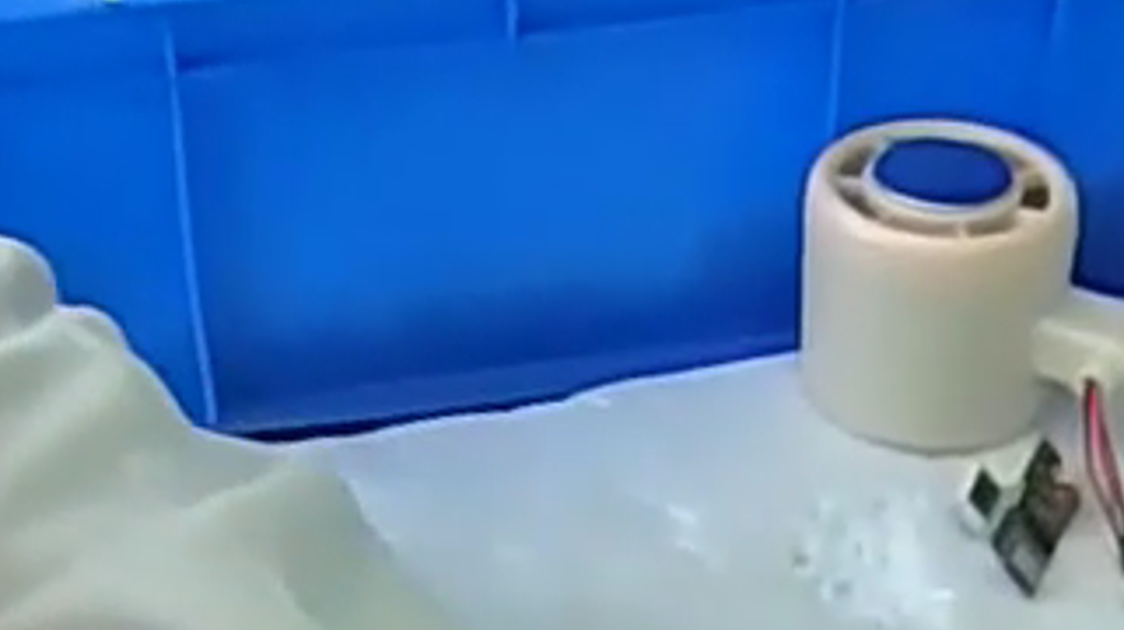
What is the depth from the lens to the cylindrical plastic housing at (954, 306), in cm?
45.5
